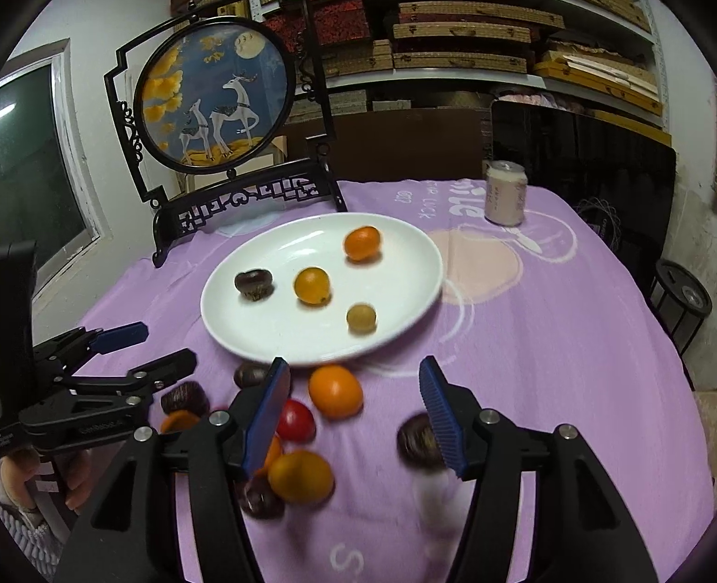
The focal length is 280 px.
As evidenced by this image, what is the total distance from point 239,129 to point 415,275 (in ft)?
1.312

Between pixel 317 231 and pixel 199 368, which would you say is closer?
pixel 199 368

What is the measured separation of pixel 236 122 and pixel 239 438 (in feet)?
1.658

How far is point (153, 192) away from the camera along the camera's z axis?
421 millimetres

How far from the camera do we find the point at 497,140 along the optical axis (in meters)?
0.815

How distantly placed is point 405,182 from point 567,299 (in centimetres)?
42.9

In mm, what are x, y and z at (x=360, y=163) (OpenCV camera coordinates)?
(10, -535, 1095)

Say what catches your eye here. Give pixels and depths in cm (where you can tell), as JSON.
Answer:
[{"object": "black basket", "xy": [680, 307]}, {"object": "white plate", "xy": [250, 331], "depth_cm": 25.8}]

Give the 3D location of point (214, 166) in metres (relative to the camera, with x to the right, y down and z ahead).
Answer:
(-0.264, -0.229, 0.432)

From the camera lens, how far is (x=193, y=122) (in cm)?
36.8

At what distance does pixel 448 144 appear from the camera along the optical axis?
949 mm

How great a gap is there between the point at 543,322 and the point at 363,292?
18.2 centimetres

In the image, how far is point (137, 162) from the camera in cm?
37.3

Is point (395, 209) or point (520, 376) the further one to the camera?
point (395, 209)

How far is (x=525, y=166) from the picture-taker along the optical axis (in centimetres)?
83.2

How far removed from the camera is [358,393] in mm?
181

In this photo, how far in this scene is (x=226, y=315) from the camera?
27.1 centimetres

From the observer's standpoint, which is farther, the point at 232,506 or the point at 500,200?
the point at 500,200
